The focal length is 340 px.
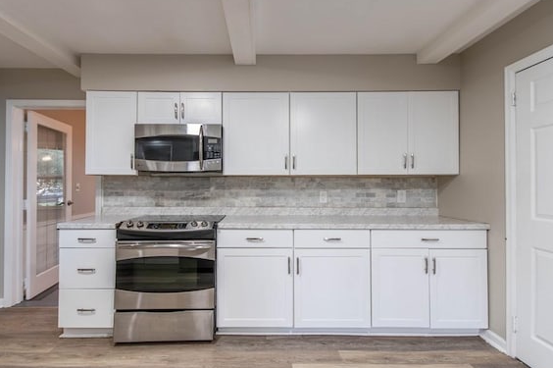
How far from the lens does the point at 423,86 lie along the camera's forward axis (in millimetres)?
2977

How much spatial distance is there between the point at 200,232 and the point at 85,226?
0.89 meters

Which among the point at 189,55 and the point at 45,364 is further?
the point at 189,55

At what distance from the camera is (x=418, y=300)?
2668mm

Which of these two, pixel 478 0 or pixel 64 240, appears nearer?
pixel 478 0

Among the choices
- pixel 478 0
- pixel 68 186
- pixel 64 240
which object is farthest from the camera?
pixel 68 186

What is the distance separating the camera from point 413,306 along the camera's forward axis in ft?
8.76

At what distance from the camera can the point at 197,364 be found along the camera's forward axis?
228 cm

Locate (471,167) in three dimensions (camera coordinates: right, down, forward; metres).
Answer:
(1.56, -0.14, 2.83)

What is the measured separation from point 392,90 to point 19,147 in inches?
142

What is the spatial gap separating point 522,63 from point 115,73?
303cm

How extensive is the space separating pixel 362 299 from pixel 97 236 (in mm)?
2084

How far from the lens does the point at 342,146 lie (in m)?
2.98

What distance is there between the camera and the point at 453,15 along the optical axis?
230 centimetres

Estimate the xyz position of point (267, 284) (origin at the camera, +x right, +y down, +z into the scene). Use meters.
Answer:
(-0.07, 0.77, 2.65)

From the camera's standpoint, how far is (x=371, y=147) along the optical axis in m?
2.98

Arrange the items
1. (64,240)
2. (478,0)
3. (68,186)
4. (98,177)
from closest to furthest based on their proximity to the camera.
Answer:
(478,0) < (64,240) < (98,177) < (68,186)

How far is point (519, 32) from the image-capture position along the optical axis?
7.56 feet

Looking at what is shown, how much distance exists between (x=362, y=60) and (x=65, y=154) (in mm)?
3585

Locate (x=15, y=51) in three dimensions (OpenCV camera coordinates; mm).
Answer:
(-2245, -1137, 2857)

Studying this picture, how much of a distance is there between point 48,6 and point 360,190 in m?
2.78

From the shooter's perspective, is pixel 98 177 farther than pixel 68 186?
No

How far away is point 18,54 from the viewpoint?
292 centimetres
